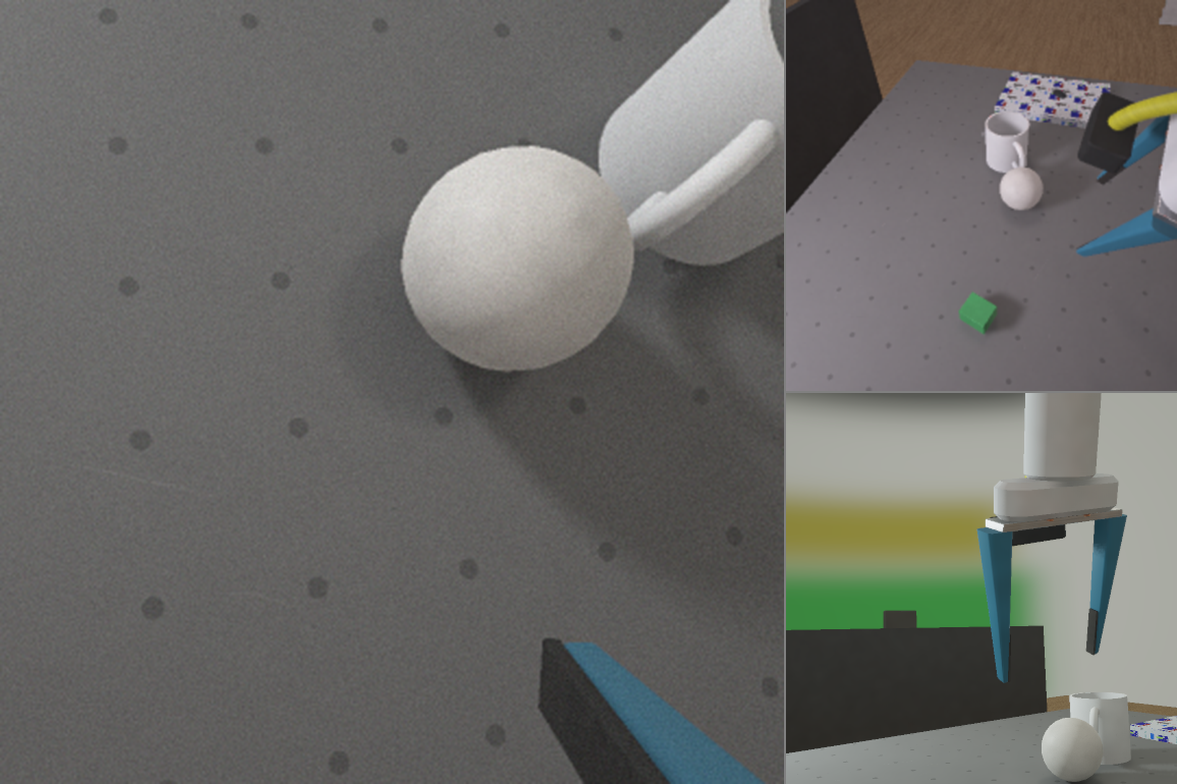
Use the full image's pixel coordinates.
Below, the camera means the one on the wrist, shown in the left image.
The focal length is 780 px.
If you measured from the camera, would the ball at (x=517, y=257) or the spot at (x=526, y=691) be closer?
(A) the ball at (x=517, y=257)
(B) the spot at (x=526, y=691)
A
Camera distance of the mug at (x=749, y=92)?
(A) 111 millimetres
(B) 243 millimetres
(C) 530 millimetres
B
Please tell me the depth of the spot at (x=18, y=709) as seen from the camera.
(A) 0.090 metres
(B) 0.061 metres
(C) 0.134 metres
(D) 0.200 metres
D
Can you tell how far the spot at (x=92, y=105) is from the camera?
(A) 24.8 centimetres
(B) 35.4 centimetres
A
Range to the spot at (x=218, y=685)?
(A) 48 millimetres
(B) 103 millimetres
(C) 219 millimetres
C
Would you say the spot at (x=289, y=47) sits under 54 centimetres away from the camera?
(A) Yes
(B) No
A
